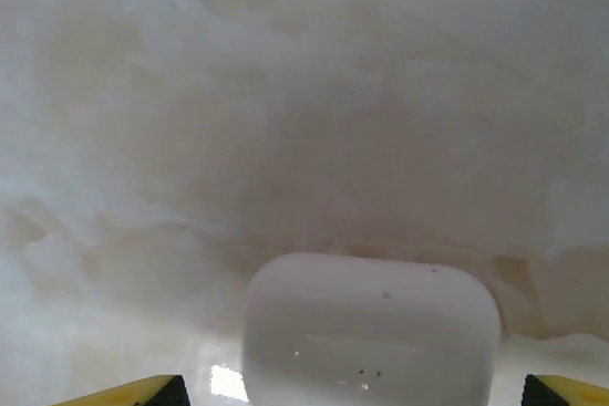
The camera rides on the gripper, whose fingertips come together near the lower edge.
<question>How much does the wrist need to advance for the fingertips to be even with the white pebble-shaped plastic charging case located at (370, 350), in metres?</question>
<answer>Approx. 0.006 m</answer>
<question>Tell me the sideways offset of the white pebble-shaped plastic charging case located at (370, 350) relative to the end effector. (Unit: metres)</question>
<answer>0.003 m right</answer>
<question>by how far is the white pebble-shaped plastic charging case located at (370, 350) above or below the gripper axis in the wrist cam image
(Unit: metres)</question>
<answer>0.008 m up</answer>
